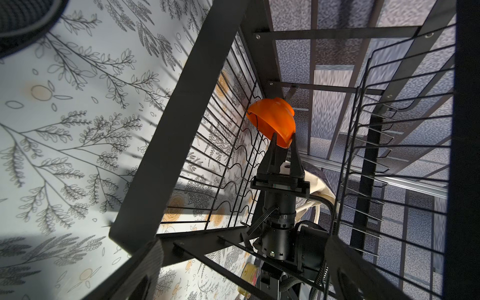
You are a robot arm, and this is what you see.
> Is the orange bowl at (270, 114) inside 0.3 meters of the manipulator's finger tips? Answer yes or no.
yes
